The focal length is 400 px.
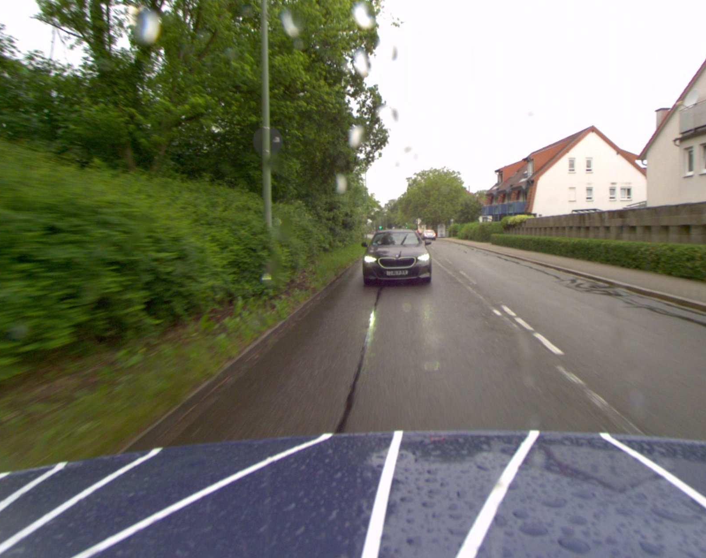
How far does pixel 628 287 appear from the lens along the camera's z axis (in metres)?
9.37

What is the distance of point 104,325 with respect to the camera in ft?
15.7

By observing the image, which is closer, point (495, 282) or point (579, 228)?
point (495, 282)

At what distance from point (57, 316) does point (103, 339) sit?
70cm

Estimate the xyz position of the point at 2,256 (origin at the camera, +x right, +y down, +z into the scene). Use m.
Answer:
(-2.74, -0.21, 3.56)

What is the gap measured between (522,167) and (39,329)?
50587 mm

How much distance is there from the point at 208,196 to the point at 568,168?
36445 millimetres

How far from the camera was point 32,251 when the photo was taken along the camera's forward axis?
3893 mm

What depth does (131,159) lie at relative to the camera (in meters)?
11.2

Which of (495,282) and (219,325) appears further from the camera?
(495,282)

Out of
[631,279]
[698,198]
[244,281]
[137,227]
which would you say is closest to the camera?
[137,227]

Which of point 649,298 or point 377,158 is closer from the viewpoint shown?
point 649,298

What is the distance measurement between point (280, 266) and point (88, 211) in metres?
3.79

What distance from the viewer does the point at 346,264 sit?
16.1 m

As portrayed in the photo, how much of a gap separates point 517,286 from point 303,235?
6197 mm

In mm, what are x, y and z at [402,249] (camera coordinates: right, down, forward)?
(1534, -881, 11883)

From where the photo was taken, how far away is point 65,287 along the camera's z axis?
3.90 metres

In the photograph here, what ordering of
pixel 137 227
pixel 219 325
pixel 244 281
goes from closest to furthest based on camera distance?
1. pixel 137 227
2. pixel 219 325
3. pixel 244 281

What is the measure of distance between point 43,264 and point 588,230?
19351mm

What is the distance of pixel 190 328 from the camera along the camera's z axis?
20.5ft

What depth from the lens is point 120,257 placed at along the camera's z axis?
4449mm

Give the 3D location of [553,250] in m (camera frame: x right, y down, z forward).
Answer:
(10.14, -1.38, 19.10)

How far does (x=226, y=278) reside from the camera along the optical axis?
24.7ft
